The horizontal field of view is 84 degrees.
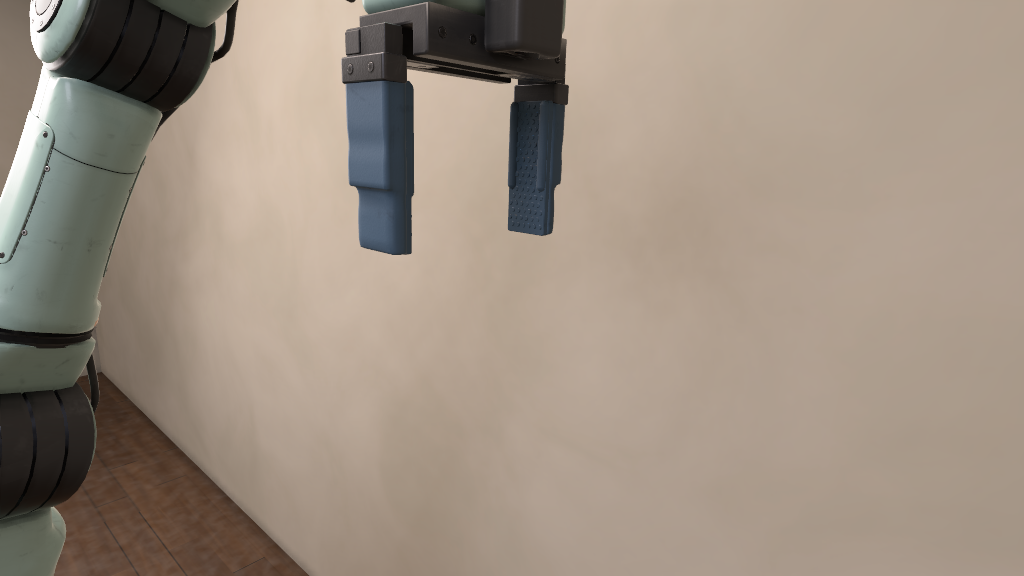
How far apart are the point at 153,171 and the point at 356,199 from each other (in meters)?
1.204

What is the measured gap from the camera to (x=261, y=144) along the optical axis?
1.388 metres

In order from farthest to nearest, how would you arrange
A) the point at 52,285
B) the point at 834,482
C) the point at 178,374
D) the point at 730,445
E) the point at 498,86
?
the point at 178,374
the point at 498,86
the point at 730,445
the point at 834,482
the point at 52,285

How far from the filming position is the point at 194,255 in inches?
70.62

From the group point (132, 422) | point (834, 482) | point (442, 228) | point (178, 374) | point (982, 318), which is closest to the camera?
point (982, 318)

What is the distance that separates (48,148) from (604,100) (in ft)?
1.914

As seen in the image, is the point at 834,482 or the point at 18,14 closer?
the point at 834,482

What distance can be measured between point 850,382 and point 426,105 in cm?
74.7

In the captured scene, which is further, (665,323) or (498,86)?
(498,86)

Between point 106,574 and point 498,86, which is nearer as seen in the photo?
point 498,86

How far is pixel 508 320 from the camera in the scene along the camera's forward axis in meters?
0.920

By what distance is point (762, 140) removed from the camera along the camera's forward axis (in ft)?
2.040

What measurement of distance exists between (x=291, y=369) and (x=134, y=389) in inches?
60.59

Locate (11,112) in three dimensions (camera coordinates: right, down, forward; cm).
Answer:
(-215.3, -75.5, 245.6)

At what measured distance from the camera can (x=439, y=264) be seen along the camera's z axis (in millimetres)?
1013

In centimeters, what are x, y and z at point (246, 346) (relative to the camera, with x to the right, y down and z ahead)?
(-75.9, 16.7, 163.1)

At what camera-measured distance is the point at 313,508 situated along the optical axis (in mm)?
1500

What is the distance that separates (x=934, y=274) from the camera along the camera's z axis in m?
0.538

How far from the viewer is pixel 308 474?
1489 millimetres

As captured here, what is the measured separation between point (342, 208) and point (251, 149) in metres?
0.419

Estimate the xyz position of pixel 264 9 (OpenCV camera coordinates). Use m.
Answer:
(-0.556, -0.626, 1.282)

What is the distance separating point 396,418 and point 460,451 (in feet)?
0.630

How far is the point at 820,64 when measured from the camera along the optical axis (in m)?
0.574
